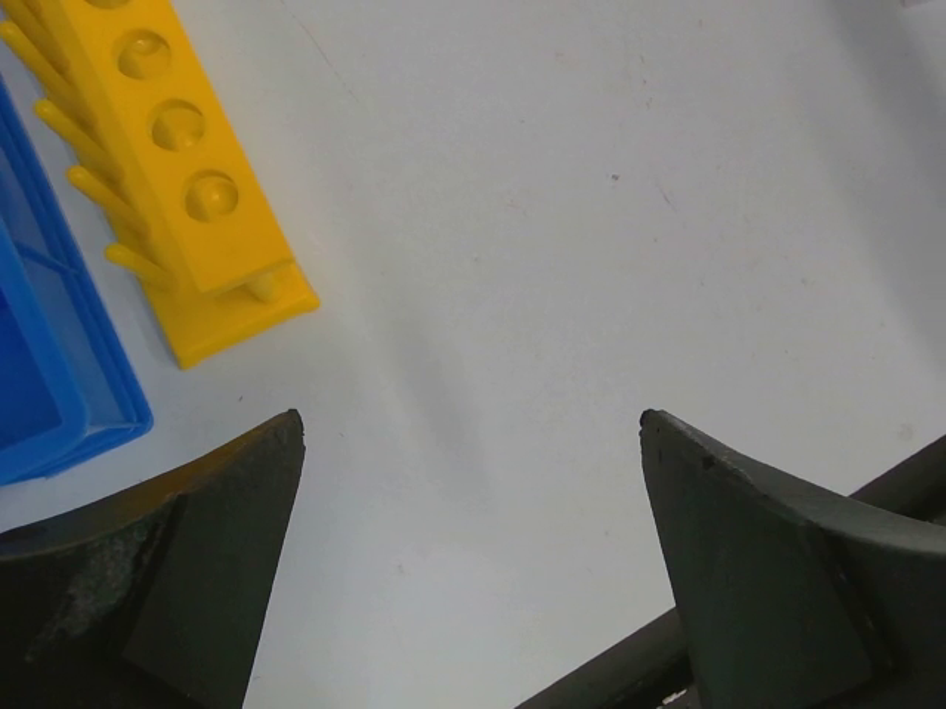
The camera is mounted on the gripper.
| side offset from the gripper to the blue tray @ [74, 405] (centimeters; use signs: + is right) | -14.4 |
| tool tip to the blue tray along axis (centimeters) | 3.8 |
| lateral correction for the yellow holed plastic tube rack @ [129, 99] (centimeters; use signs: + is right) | -13.6 |
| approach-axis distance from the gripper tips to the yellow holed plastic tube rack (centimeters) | 14.2 |
